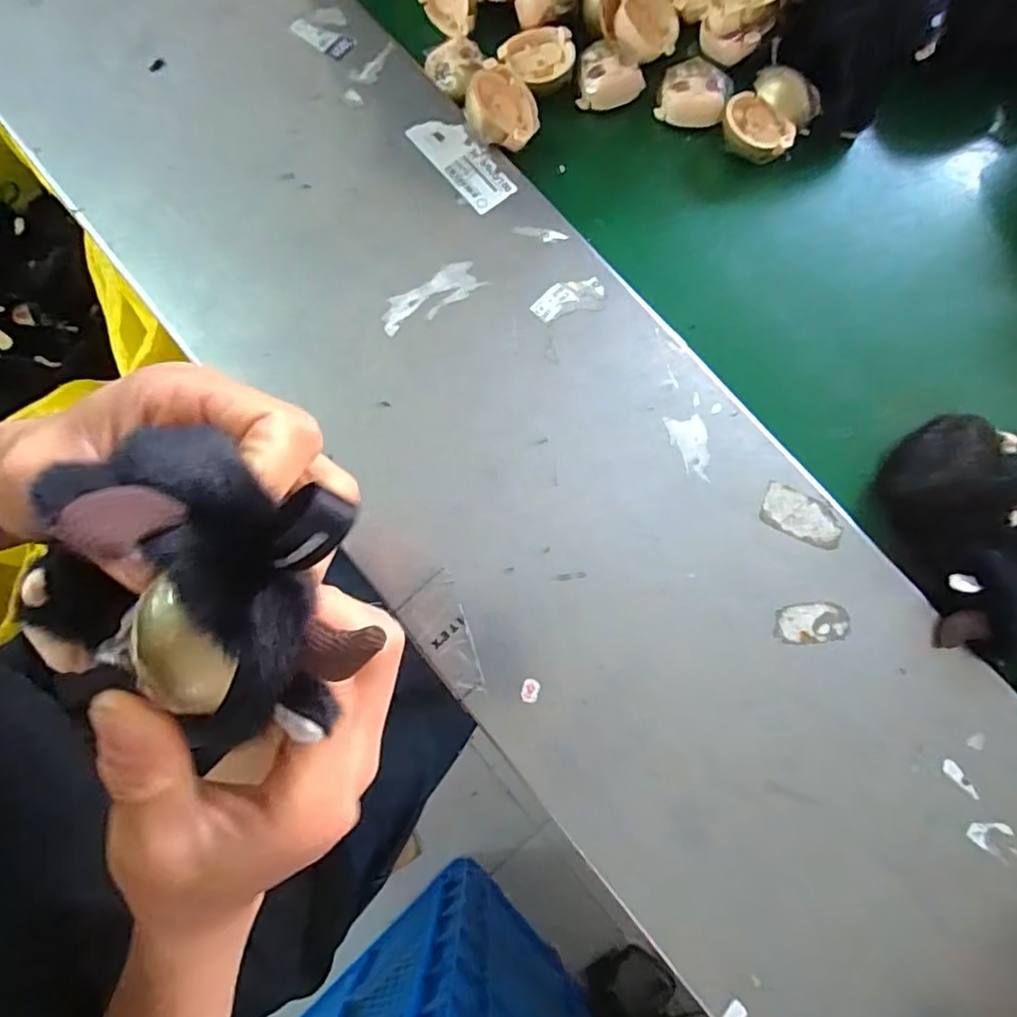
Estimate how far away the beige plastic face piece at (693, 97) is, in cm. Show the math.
Edges: (701, 57), (673, 127)
Real size ≈ 5.4 cm
Size in pixels = √((701 - 673)² + (127 - 57)²) = 75 px
Focal length ≈ 600 px
Distance from the camera = focal length × real size / size in pixels = 600 × 5.4 / 75 = 43.2 cm
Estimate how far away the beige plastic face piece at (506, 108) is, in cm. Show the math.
Edges: (502, 65), (502, 148)
Real size ≈ 5.5 cm
Size in pixels = 148 - 65 = 83 px
Distance from the camera = focal length × real size / size in pixels = 600 × 5.5 / 83 = 39.8 cm
